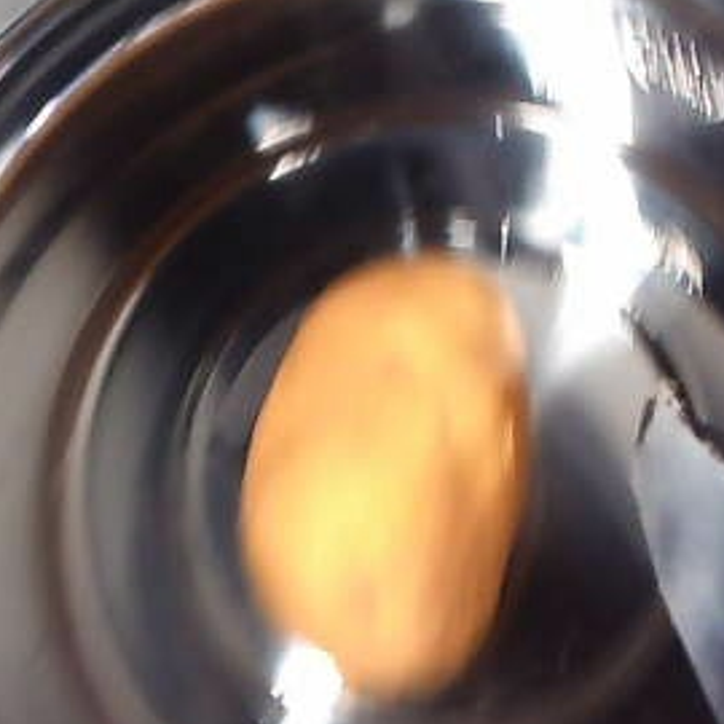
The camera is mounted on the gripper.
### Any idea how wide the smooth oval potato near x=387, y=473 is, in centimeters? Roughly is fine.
About 6 cm

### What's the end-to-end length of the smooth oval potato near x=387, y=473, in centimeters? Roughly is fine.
About 9 cm

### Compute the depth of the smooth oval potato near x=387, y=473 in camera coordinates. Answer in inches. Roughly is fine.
About 10 in

